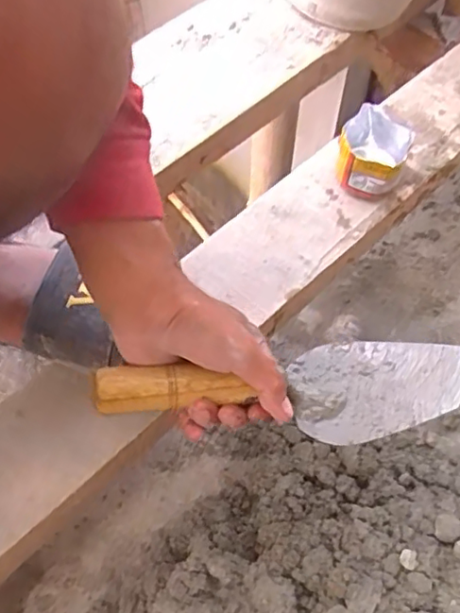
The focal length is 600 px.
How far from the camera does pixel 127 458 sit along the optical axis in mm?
492

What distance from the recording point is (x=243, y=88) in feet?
2.244

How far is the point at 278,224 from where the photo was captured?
22.95 inches

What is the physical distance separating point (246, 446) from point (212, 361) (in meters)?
0.265

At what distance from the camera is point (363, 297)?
0.733 meters

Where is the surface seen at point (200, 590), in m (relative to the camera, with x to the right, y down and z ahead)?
(-0.025, 0.237, 0.475)

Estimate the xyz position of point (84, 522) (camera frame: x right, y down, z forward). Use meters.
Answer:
(-0.148, 0.222, 0.601)

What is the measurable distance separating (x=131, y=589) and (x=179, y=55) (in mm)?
566

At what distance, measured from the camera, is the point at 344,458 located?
0.565m

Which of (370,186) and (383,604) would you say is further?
(370,186)

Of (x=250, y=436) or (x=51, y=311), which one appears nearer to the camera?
(x=51, y=311)

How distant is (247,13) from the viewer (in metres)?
0.734

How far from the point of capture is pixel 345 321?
0.717 meters

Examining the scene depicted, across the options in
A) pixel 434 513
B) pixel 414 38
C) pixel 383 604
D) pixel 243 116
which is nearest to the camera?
pixel 383 604

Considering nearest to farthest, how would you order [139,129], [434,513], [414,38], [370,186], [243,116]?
[139,129]
[434,513]
[370,186]
[243,116]
[414,38]

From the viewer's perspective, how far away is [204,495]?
0.603 meters

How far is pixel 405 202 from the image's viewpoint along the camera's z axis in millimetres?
614

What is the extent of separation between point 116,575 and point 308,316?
0.364 metres

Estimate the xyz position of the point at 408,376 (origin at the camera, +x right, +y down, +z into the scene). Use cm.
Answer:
(14.5, 5.8, 47.4)

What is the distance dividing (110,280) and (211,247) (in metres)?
0.198

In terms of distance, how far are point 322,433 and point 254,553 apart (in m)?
0.152

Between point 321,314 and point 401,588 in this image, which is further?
point 321,314

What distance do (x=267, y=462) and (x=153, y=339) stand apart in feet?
0.811
